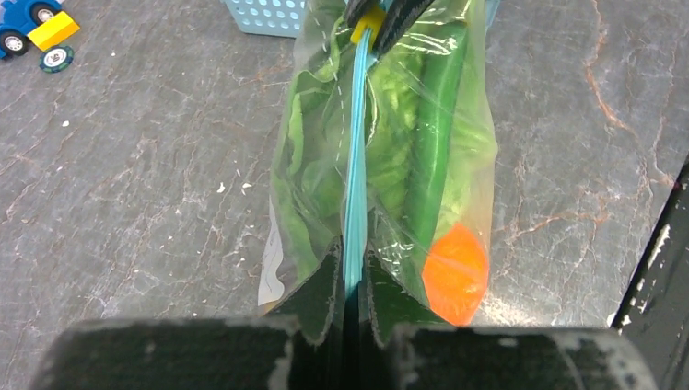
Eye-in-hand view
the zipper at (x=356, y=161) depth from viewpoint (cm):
12.2
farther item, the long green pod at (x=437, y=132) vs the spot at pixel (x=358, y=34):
long green pod at (x=437, y=132)
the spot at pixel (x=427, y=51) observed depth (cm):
15.7
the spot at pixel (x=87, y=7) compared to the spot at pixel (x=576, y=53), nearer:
spot at pixel (x=576, y=53)
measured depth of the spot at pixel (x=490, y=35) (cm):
42.5
